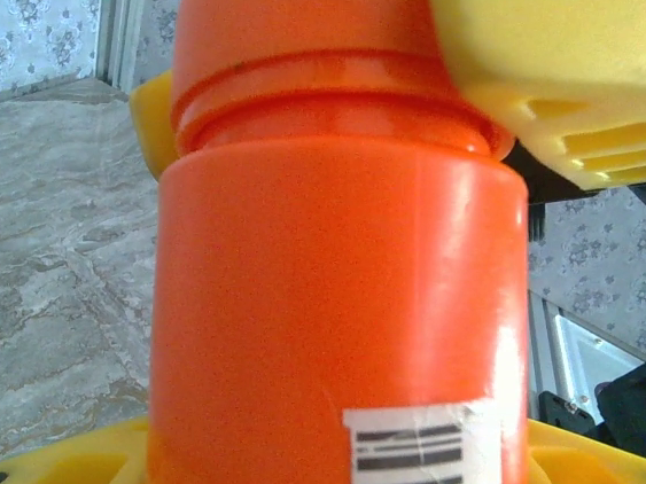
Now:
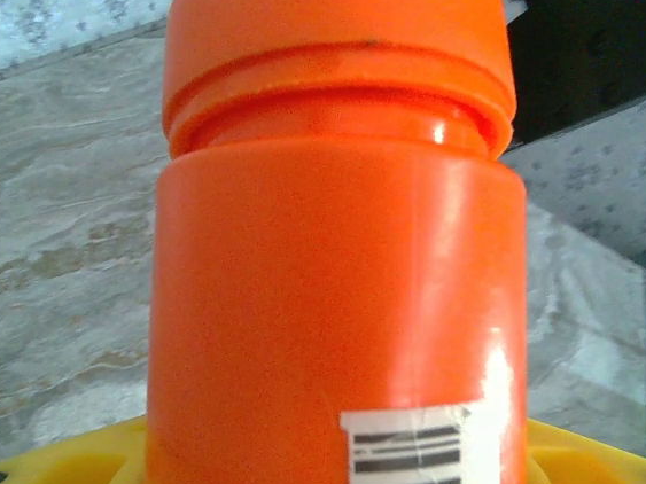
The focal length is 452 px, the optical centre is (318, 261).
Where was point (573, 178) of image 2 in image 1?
hidden
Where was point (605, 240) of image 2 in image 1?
hidden
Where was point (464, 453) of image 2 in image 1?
moved
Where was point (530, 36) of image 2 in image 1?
hidden
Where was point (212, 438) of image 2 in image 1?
moved
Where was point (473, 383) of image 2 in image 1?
moved
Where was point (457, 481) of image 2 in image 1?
moved
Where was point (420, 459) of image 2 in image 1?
moved
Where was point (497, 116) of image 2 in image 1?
moved
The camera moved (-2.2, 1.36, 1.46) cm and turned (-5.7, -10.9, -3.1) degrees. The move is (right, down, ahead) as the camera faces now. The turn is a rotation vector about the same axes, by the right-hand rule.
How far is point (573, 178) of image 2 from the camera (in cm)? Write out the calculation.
Match in image 1: hidden, so can't triangulate
Depth by eye ≈ 62.4 cm
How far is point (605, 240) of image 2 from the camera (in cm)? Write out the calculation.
Match in image 1: hidden, so can't triangulate
Depth by eye ≈ 65.1 cm
